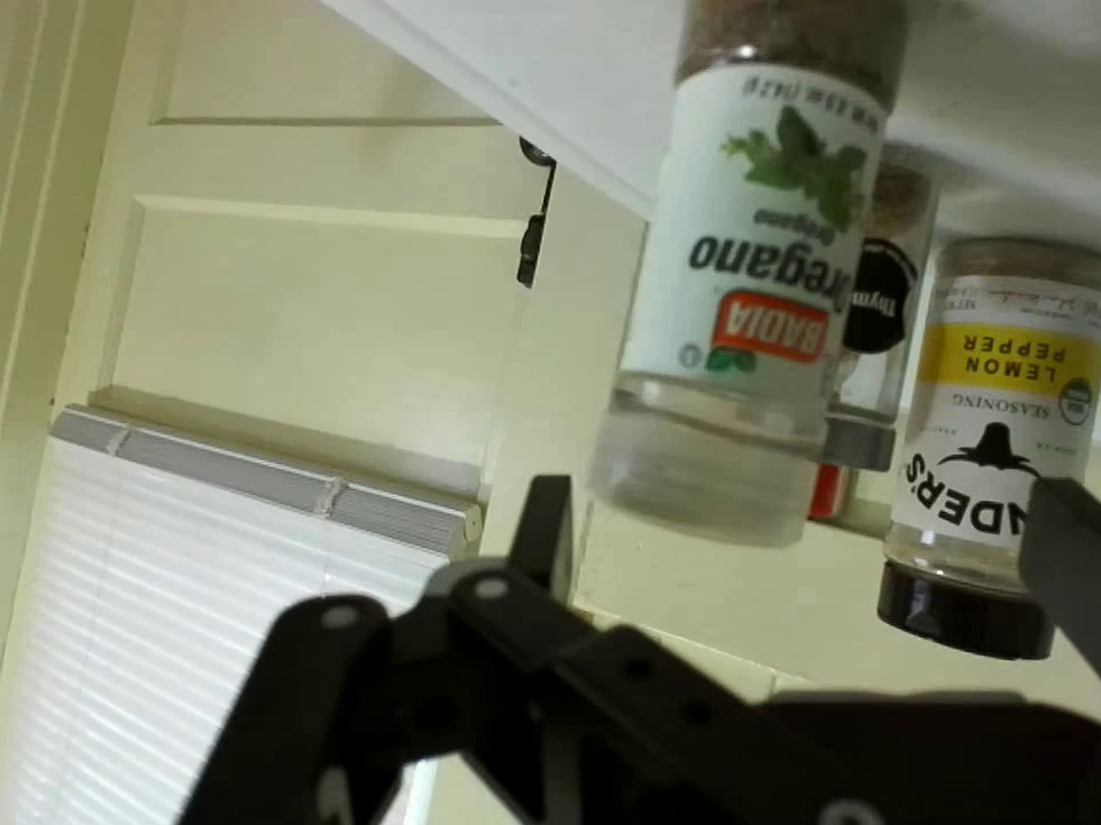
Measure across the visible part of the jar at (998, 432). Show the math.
Real size ≈ 15.0 cm
Edge pixels: (957, 648), (1035, 242)
Size in the image = sqrt((1035 - 957)^2 + (648 - 242)^2) = 413 px
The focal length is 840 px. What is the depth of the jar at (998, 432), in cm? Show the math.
Depth = focal length * real size / size in the image = 840 * 15.0 / 413 = 30.5 cm
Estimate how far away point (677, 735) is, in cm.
8.2
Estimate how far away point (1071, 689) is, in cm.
44.5
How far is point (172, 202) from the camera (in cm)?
111.3
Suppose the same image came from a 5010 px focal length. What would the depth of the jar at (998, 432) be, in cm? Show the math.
Depth = focal length * real size / size in the image = 5010 * 15.0 / 413 = 182.0 cm
